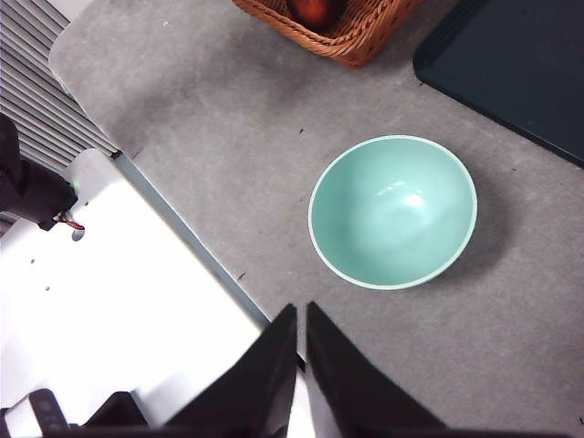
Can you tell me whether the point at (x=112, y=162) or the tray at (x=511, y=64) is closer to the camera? The tray at (x=511, y=64).
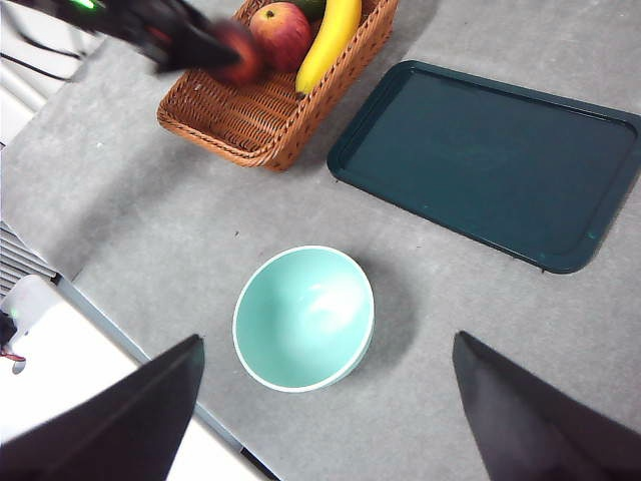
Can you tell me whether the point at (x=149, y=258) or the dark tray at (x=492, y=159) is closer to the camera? The dark tray at (x=492, y=159).
